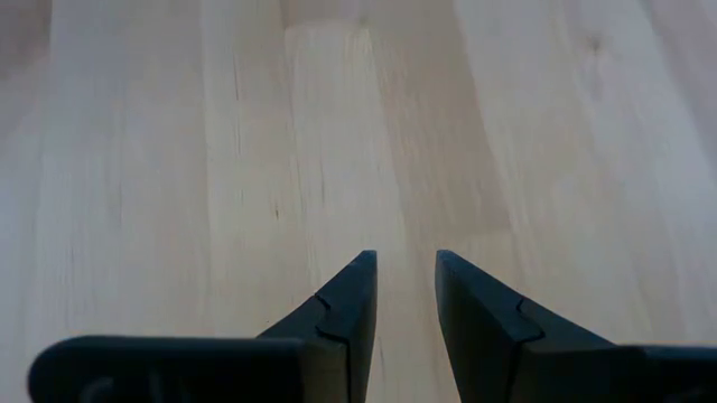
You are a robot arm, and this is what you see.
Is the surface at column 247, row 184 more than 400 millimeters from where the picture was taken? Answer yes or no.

No

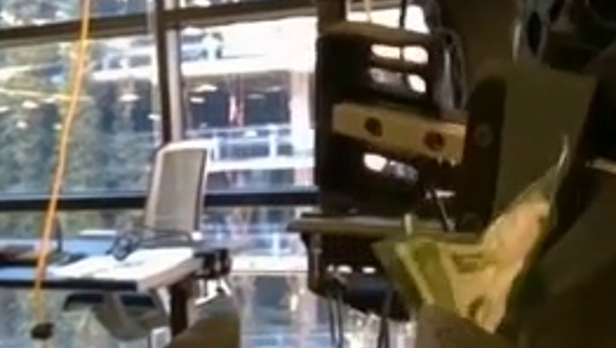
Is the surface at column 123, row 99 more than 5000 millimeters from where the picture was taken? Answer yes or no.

No

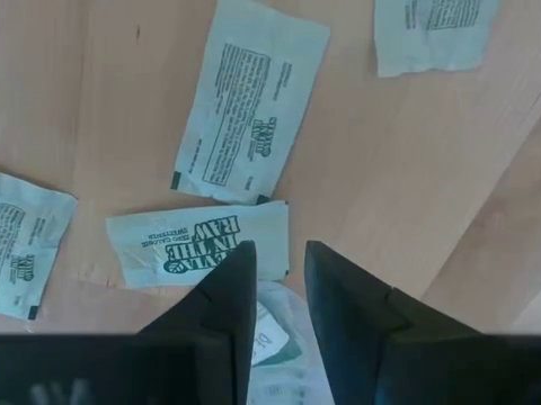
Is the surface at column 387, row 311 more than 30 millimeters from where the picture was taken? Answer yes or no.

Yes

